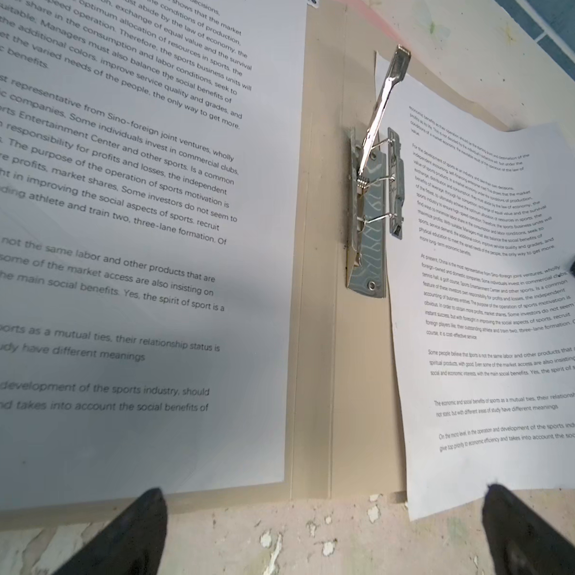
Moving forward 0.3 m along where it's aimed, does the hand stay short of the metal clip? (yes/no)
No.

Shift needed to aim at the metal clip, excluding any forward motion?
Right by 0.038 m, up by 0.071 m.

